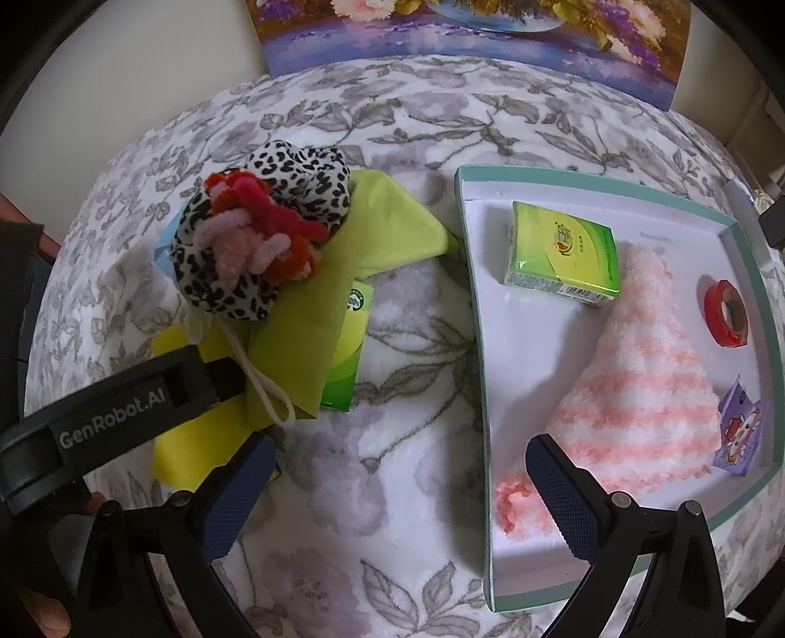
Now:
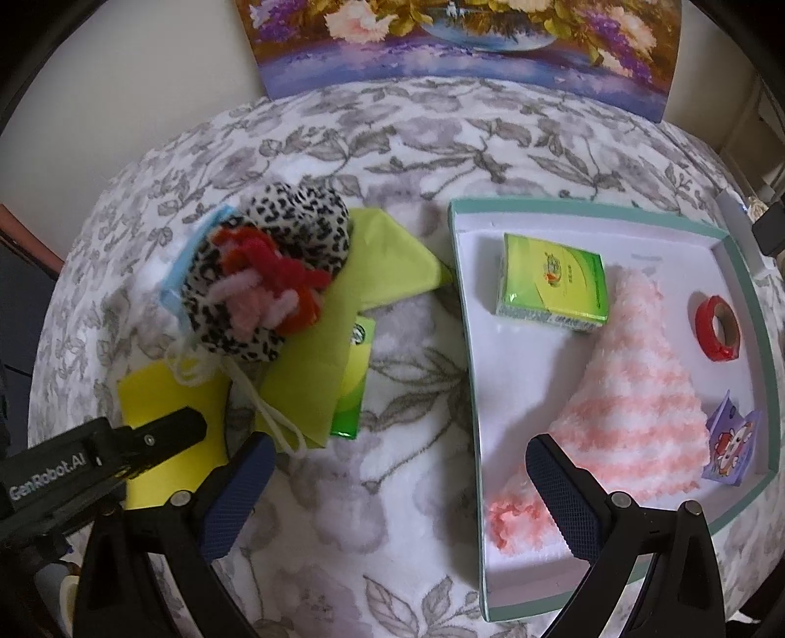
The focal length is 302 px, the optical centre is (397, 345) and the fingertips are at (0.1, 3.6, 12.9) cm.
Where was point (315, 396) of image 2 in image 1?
[307, 362]
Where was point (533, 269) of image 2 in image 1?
[543, 238]
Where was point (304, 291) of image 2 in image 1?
[298, 239]
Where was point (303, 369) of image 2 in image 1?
[295, 331]
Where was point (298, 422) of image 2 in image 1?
[288, 390]
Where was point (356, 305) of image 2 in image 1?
[356, 270]
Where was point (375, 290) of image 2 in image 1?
[377, 254]
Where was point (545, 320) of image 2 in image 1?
[555, 291]
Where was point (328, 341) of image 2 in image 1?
[323, 302]
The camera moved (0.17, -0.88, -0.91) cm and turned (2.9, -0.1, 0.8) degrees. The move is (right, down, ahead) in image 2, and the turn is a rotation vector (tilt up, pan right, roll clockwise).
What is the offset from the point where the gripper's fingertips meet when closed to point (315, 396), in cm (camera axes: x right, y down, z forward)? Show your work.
In image 1: (307, 362)
Lens distortion: too large to triangulate
Estimated depth: about 13.0 cm
Right of the camera: about -3.7 cm
Down from the camera: about 2.3 cm
Offset = (right, down, depth) - fingertips = (-3.7, 2.3, 13.0) - (0.1, 3.6, 12.9) = (-3.8, -1.3, 0.1) cm
Is that point where the fingertips would close? maybe
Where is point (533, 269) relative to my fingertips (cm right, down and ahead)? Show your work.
In image 1: (543, 238)
Lens distortion: too large to triangulate
Estimated depth: about 14.5 cm
Right of the camera: about 7.2 cm
Down from the camera: about -4.0 cm
Offset = (right, down, depth) - fingertips = (7.2, -4.0, 14.5) - (0.1, 3.6, 12.9) = (7.1, -7.6, 1.6) cm
Is that point where the fingertips would close? no
